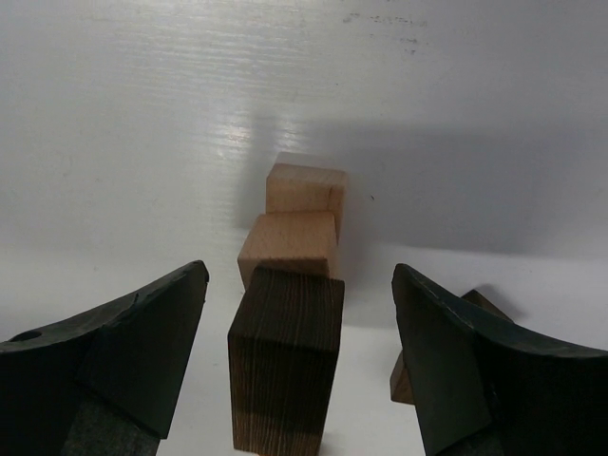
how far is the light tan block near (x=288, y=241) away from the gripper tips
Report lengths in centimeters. about 3 cm
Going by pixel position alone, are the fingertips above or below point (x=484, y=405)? above
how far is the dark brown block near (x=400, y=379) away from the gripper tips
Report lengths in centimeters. about 9 cm
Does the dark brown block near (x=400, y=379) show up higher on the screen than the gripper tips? no
